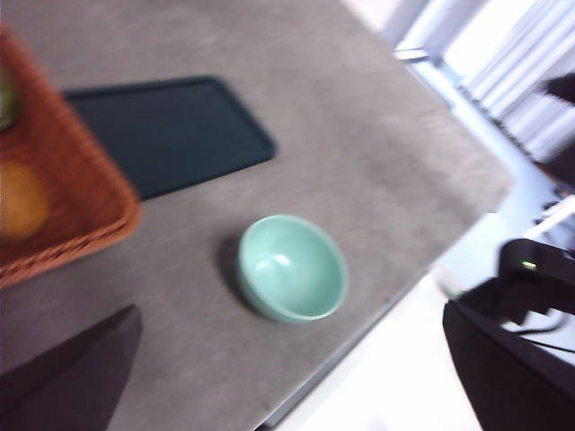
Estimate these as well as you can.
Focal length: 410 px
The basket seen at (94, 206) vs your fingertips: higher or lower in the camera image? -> In the camera image, the basket seen at (94, 206) appears higher than the fingertips.
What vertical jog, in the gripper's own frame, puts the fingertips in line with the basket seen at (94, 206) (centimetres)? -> Move the gripper 5.2 cm down.
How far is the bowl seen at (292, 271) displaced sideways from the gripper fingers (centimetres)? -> Close to 0.3 cm to the left.
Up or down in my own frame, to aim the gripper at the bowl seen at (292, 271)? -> It's down.
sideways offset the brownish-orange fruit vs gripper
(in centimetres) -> Best guess: 21.3 cm to the left.
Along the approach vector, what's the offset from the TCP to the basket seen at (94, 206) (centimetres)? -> The basket is 24.7 cm ahead.
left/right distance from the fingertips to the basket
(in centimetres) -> Approximately 18.2 cm to the left.
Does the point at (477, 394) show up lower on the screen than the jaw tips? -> Yes.
